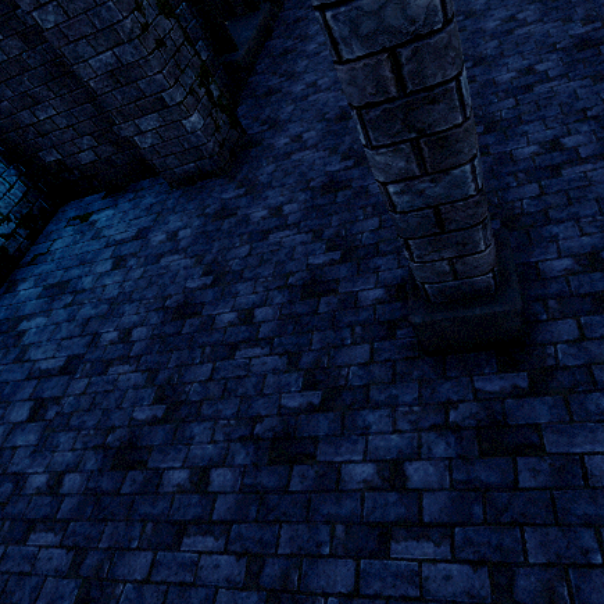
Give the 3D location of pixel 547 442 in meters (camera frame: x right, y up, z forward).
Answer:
(1.48, -0.84, 2.53)

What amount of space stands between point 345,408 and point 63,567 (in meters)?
2.39

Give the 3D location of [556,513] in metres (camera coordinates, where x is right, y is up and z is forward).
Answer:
(1.39, -1.16, 2.31)

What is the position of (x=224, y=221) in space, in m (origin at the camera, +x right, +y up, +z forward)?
(-0.92, 0.99, 5.59)

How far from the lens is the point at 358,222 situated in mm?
4489

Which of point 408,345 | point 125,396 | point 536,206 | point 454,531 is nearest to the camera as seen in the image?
point 454,531

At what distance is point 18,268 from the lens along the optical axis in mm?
7279

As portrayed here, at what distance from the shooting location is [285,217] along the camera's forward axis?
16.7ft

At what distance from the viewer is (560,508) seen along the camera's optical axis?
2309mm

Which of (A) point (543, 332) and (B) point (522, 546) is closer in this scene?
(B) point (522, 546)

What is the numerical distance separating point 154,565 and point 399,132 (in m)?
3.21

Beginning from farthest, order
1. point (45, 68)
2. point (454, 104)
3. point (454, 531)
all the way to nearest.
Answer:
point (45, 68), point (454, 531), point (454, 104)

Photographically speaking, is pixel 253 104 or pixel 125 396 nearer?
pixel 125 396

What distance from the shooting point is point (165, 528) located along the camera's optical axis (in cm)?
337

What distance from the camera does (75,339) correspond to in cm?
541

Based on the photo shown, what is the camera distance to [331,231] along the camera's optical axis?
4596 mm

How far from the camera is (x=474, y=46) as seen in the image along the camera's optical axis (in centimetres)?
566

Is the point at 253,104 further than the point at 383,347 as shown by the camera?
Yes

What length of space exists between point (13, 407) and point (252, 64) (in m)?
6.85

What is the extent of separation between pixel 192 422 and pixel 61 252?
441cm

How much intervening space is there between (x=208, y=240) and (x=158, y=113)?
1.77m

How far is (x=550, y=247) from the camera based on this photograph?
3.30 meters

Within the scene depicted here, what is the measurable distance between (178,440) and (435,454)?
212 cm
